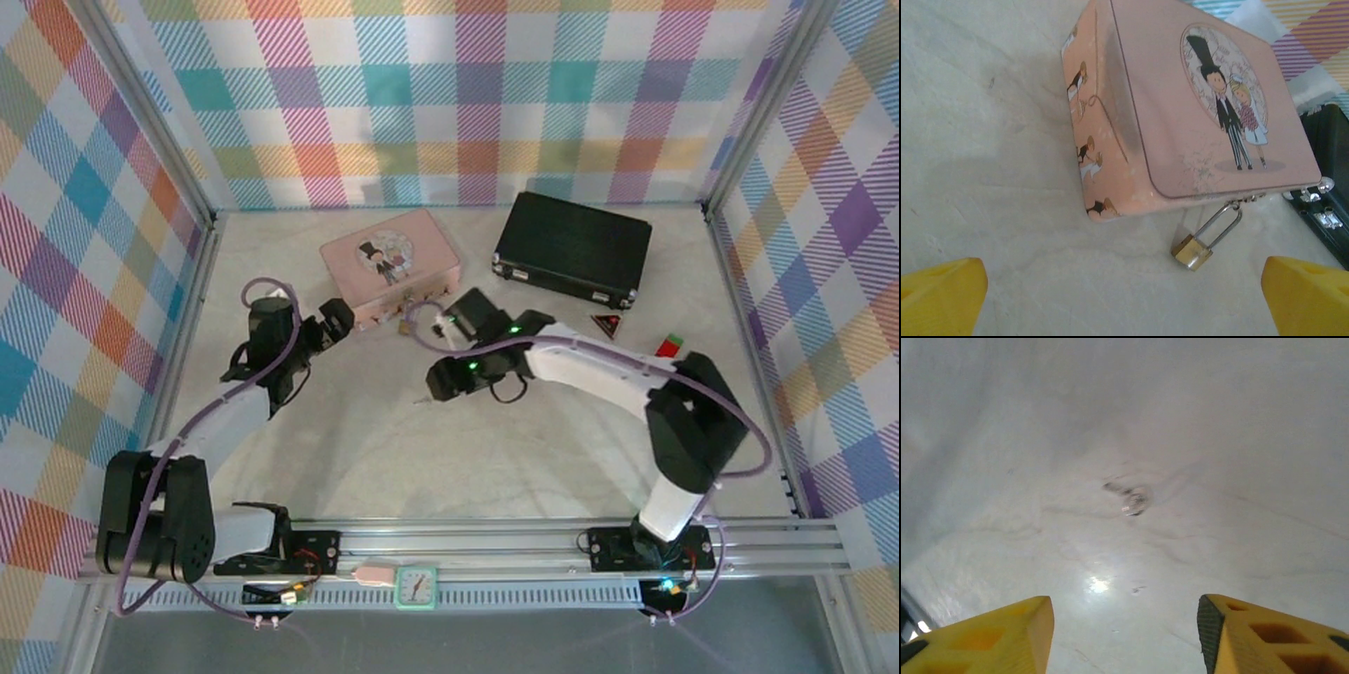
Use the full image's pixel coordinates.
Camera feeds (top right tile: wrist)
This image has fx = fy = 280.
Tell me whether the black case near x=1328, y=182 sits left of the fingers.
no
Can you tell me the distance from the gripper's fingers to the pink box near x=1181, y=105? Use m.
0.135 m from the fingertips.
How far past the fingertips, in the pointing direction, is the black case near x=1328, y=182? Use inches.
Approximately 9.5 in.
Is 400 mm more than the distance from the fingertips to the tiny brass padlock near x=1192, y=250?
yes
